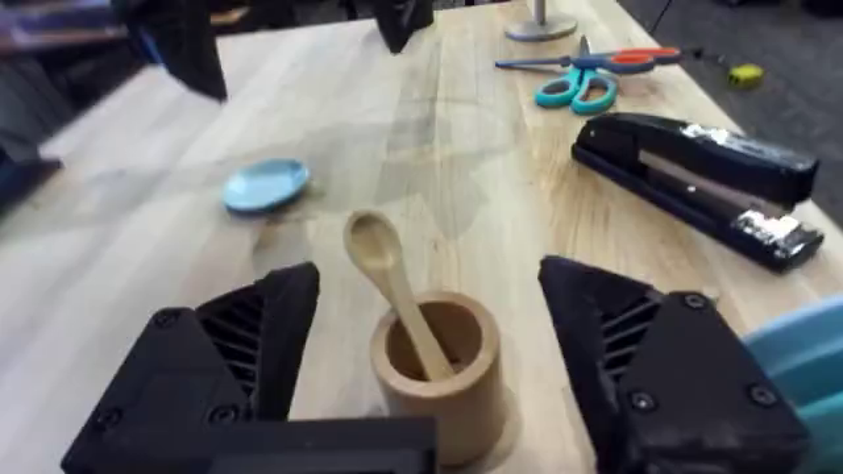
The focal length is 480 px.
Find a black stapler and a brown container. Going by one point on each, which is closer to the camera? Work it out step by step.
Black stapler: pixel (702, 167), depth ≈ 31.1 cm
Brown container: pixel (456, 411), depth ≈ 20.0 cm
Comparison: 20.0 < 31.1
Closer to the camera: brown container
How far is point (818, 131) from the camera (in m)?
1.932
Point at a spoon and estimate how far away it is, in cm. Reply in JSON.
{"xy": [394, 292], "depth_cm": 22.0}
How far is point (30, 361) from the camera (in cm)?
32.0
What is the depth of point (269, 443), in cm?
9.8
